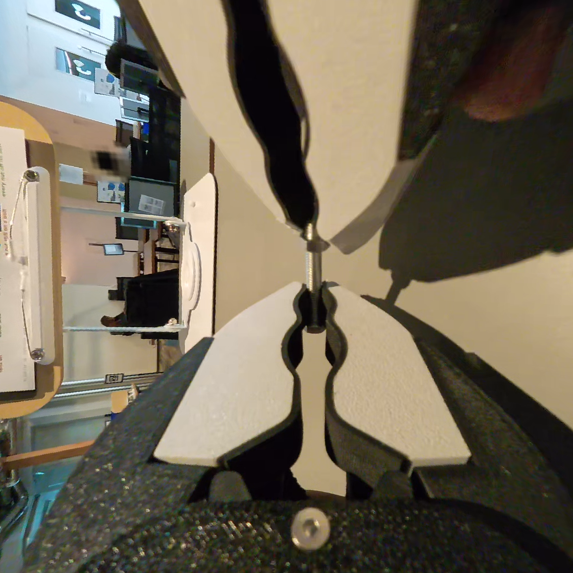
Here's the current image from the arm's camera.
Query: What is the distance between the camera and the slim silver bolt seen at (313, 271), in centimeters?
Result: The depth is 11.3 centimeters.
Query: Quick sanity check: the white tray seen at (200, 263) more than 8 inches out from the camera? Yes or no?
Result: yes
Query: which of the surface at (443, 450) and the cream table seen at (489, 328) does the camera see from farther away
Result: I'd go with the cream table seen at (489, 328).
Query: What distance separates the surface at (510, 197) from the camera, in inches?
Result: Somewhere near 3.7 inches.
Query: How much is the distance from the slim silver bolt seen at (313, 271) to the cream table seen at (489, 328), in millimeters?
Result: I'd say 61 millimeters.
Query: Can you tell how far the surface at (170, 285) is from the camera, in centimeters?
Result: Its depth is about 275.7 centimeters.
